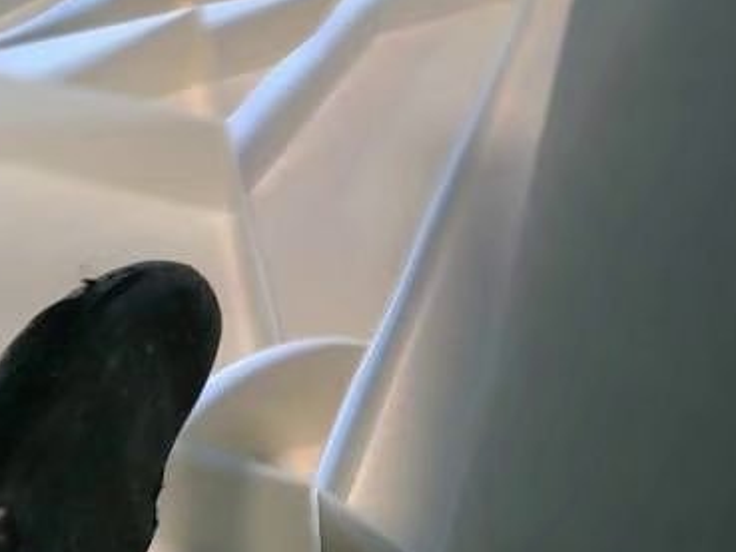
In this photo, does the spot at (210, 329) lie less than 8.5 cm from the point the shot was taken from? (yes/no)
No.
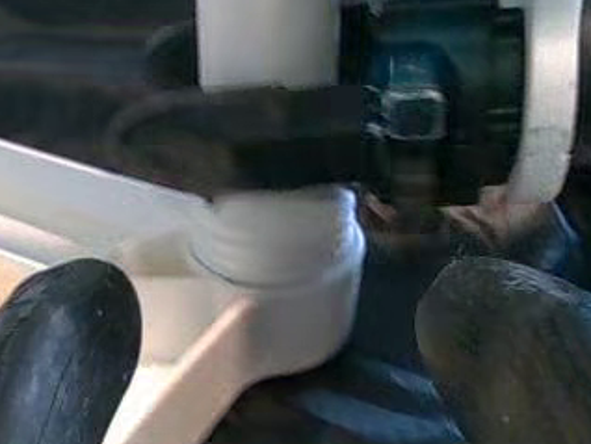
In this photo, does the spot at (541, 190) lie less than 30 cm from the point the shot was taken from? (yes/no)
Yes.
